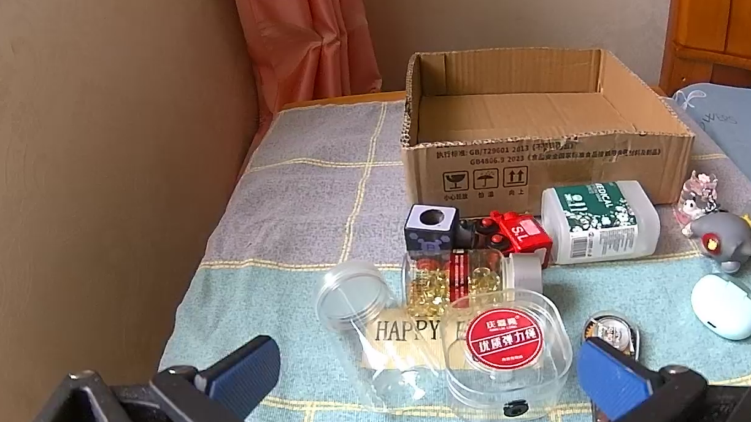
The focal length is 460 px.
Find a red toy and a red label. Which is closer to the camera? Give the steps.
Red toy: pixel (508, 231), depth ~ 34.5 cm
Red label: pixel (504, 339), depth ~ 25.6 cm
Depths: 25.6 < 34.5
Closer to the camera: red label
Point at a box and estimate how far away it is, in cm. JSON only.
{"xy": [497, 126], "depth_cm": 49.5}
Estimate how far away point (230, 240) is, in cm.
39.0
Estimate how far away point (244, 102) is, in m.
0.833
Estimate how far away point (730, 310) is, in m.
0.275
